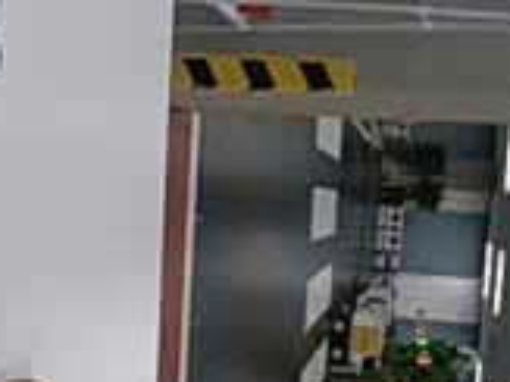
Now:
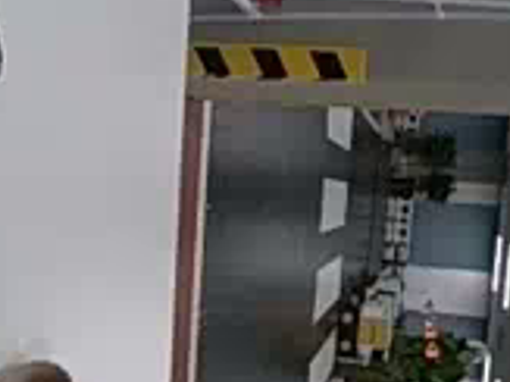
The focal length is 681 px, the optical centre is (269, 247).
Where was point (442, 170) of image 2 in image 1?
[431, 178]
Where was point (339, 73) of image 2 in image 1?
[327, 84]
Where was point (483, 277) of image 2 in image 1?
[473, 284]
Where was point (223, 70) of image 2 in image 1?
[212, 81]
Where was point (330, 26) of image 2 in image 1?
[317, 38]
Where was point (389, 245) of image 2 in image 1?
[380, 253]
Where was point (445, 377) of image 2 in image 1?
out of view
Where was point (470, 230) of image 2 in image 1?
[460, 237]
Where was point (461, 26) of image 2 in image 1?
[447, 37]
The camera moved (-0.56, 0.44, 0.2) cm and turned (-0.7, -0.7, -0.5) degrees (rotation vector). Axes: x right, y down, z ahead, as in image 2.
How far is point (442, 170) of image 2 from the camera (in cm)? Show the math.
Same point in image 1: (431, 178)
Lens distortion: small
With the camera's turn undone = (431, 178) rotated by (0.7, 0.7, 0.5) degrees = (441, 171)
Disparity in x = 441 − 442 = -1 px, too small to triangulate
Depth by eye ≈ 1346.6 cm
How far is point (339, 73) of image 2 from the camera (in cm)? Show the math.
Same point in image 1: (327, 84)
Lens distortion: small
With the camera's turn undone = (327, 84) rotated by (0.7, 0.7, 0.5) degrees = (337, 76)
Disparity in y = 76 − 73 = 3 px, too small to triangulate
Depth by eye ≈ 209.8 cm
